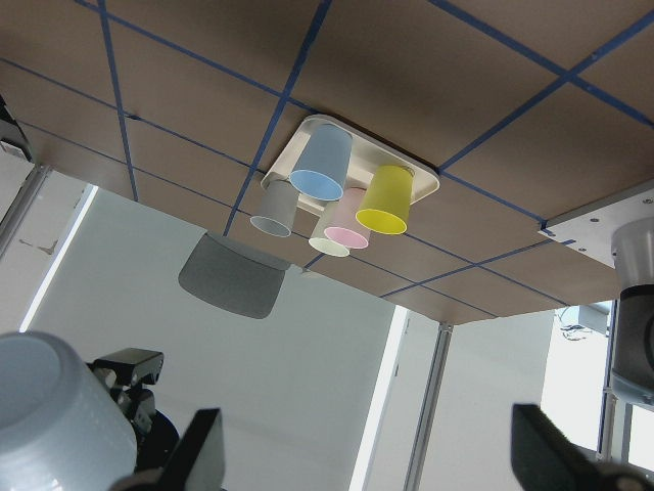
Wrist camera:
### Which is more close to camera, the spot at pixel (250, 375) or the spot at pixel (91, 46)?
Between the spot at pixel (250, 375) and the spot at pixel (91, 46), the one closer to the camera is the spot at pixel (91, 46).

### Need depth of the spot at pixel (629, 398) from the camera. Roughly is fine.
The distance between the camera and the spot at pixel (629, 398) comes out to 0.57 m.

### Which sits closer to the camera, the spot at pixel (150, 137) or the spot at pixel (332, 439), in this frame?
Between the spot at pixel (150, 137) and the spot at pixel (332, 439), the one that comes first in depth is the spot at pixel (150, 137).

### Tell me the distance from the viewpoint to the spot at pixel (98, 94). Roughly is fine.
In this image, the depth of the spot at pixel (98, 94) is roughly 0.77 m.

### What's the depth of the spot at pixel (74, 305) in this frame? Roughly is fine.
The spot at pixel (74, 305) lies at roughly 2.21 m from the camera.

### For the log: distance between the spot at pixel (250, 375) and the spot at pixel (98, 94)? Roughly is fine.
Going straight from the spot at pixel (250, 375) to the spot at pixel (98, 94) covers 1.87 m.

